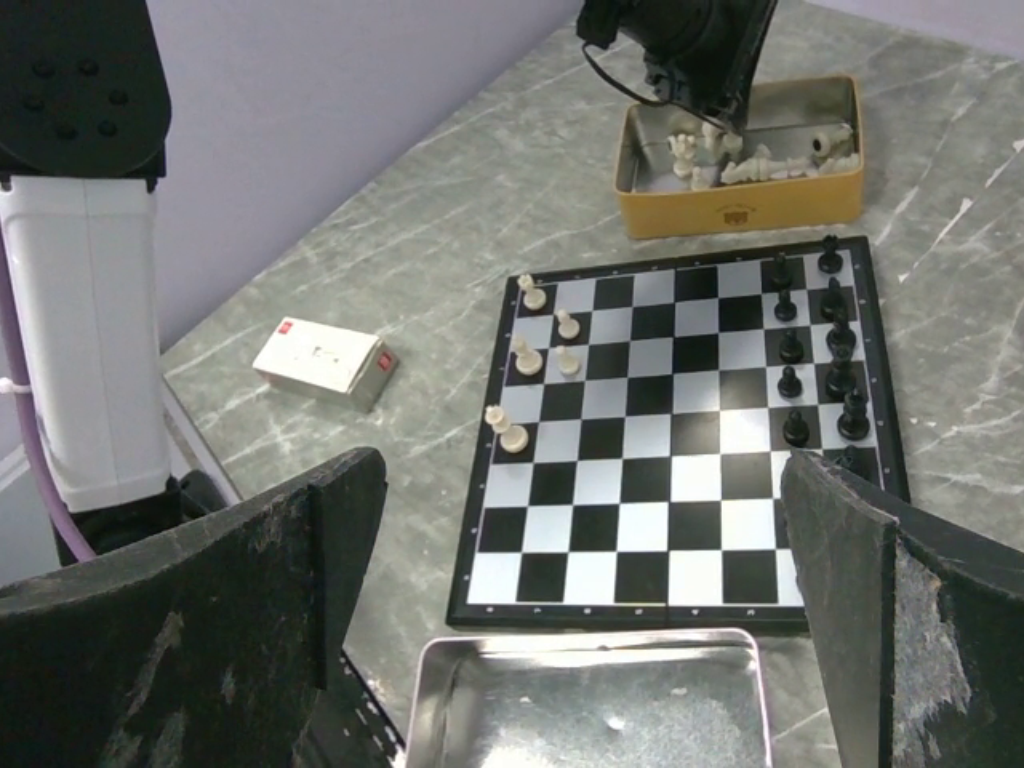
nearest to cam (the box at <319, 360>|the metal tray at <639, 700>): the metal tray
the box at <319, 360> grasp width: 6cm
distance camera to the black-and-white checkered board at <626, 535>: 43cm
